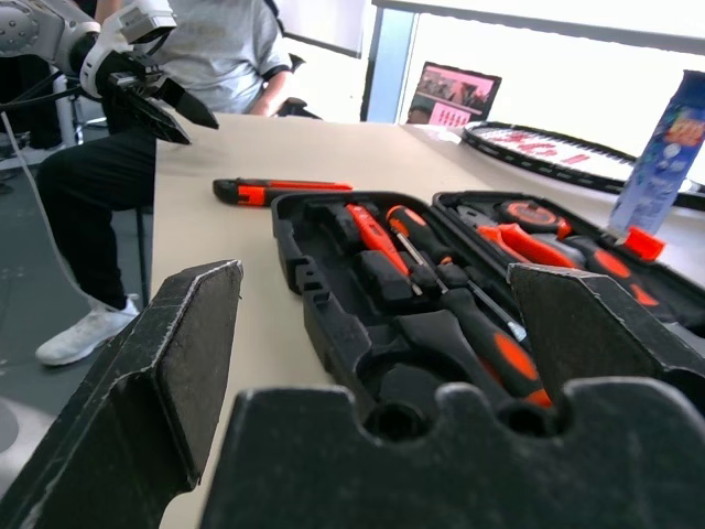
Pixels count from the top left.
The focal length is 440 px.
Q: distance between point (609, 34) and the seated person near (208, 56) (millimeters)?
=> Roughly 903 mm.
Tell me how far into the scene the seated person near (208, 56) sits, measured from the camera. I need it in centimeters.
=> Close to 112.1 cm.
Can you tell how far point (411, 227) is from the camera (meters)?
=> I'd say 0.338 m.
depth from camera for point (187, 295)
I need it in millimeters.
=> About 72 mm.
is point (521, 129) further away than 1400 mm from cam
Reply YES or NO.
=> NO.
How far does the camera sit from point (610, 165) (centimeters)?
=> 59.2 cm.
